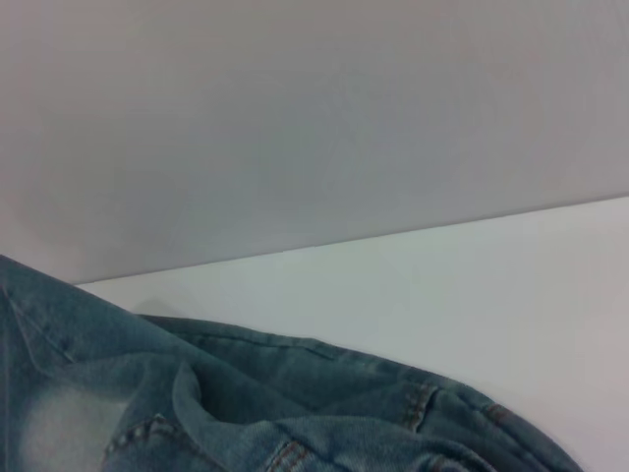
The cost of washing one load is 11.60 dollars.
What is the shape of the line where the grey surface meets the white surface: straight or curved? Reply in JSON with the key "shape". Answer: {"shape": "straight"}
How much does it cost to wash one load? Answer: Washing one load costs 11.60 dollars.
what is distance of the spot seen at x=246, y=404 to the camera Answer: 36.4 cm
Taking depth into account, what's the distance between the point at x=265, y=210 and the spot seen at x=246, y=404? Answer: 16.9 cm
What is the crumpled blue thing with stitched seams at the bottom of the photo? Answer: It is a piece of denim clothing.
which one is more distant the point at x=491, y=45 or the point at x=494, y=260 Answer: The point at x=494, y=260
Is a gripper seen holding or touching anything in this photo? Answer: No, no gripper is visible.
